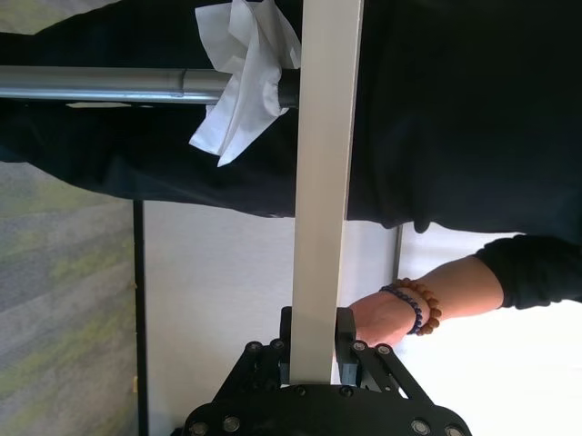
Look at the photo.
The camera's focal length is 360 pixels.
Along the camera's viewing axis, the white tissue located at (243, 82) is 9.9 inches out.
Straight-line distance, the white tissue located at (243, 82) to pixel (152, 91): 3.5 inches.
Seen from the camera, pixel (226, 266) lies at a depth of 52.8 inches.
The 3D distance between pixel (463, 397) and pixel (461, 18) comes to 49.7 inches.
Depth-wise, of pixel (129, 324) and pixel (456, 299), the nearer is pixel (456, 299).
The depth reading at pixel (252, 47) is 9.5 inches.
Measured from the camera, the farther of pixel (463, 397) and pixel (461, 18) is pixel (463, 397).
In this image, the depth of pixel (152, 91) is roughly 11.5 inches.
